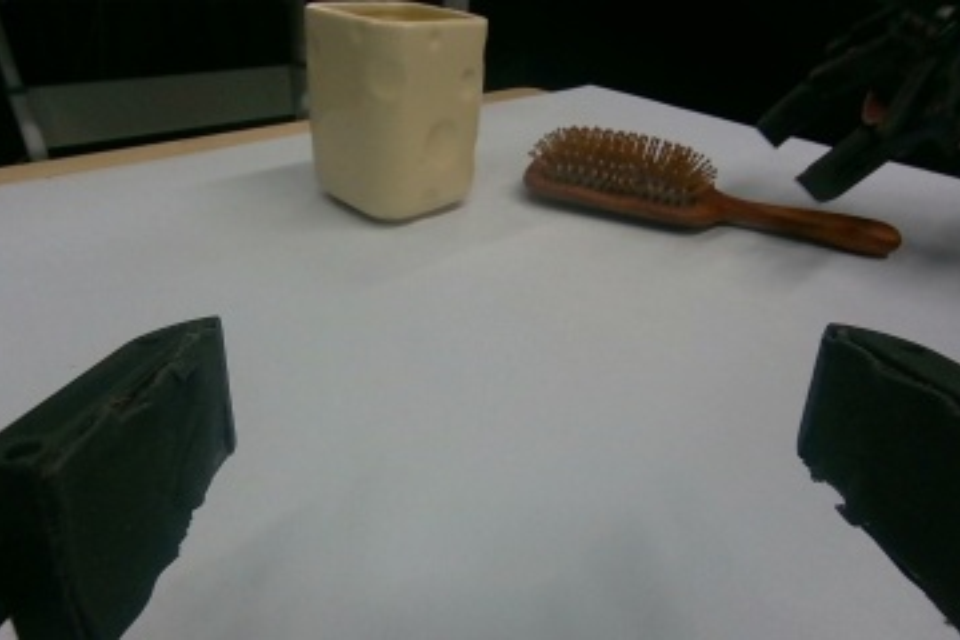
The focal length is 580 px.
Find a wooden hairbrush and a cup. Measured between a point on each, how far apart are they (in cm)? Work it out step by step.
Wooden hairbrush: at (620, 172), depth ≈ 36.2 cm
Cup: at (396, 52), depth ≈ 29.3 cm
Gap across the image ≈ 13.9 cm
Depth gap = 36.2 - 29.3 = 6.9 cm
Distance = √(gap across the image² + depth gap²) = √(13.9² + 6.9²) = 15.5 cm
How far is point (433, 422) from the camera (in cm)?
21.4
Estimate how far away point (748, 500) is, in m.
0.20
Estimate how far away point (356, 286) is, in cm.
29.1
